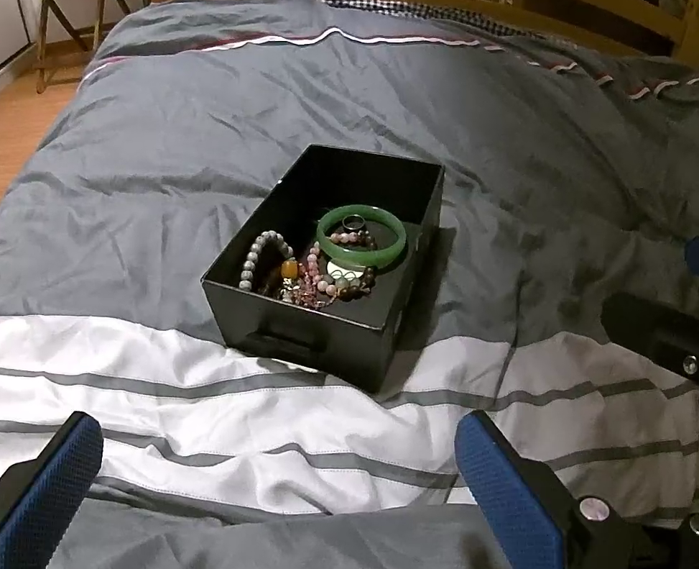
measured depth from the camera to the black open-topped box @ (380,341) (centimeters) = 23.9
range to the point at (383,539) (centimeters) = 14.5
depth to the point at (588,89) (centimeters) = 57.4
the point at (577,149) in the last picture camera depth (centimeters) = 50.3
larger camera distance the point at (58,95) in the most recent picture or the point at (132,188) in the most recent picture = point at (58,95) in the most recent picture
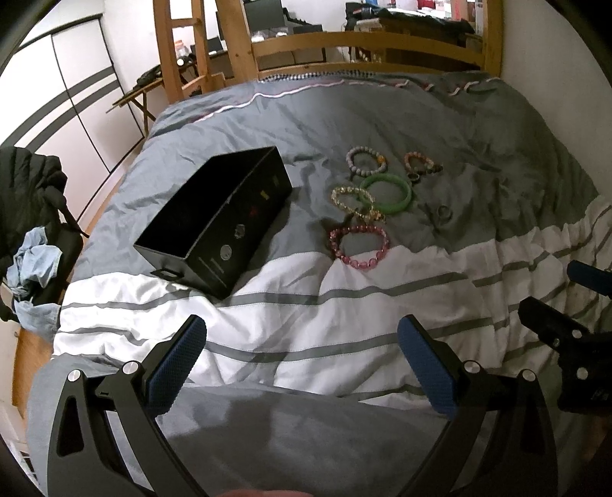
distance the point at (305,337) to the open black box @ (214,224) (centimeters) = 12.9
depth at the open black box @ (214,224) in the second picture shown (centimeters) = 19.7
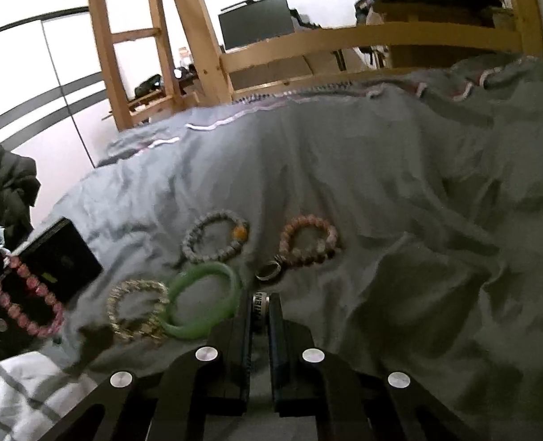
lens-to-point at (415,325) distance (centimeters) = 12.6
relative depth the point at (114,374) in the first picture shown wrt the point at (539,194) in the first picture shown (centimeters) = -18.5
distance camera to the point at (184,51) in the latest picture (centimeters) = 193.8
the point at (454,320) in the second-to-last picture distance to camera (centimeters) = 18.6
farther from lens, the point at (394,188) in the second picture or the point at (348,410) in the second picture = point at (394,188) in the second picture
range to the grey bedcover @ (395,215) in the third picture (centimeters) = 20.4
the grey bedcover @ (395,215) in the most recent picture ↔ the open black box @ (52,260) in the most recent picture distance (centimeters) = 32.0
